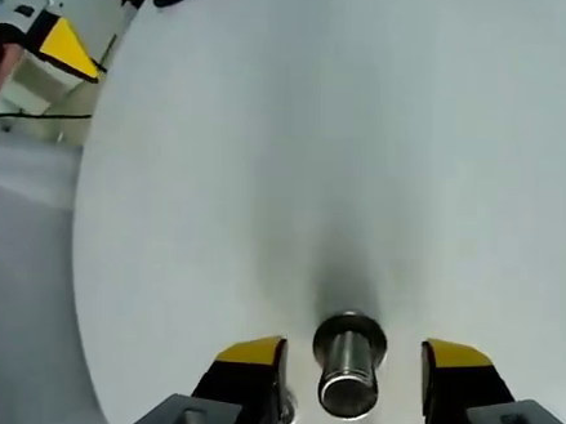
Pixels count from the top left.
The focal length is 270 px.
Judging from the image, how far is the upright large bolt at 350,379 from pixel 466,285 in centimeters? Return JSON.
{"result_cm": 9.3}
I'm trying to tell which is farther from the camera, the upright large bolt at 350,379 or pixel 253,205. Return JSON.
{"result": "pixel 253,205"}
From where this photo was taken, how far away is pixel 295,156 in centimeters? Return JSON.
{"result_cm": 15.4}
